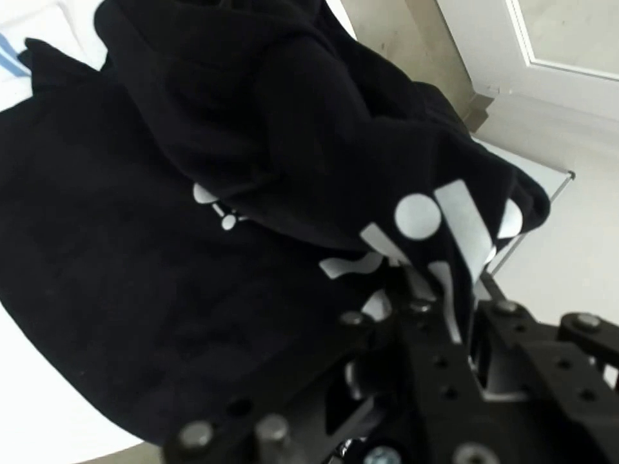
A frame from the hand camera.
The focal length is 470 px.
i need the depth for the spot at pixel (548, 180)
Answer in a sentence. I'd estimate 1.52 metres.
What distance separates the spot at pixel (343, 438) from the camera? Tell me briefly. 0.11 metres.
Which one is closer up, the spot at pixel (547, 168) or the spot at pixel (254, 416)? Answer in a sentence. The spot at pixel (254, 416) is closer.
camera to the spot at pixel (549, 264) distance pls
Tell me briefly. Depth: 1.42 metres.
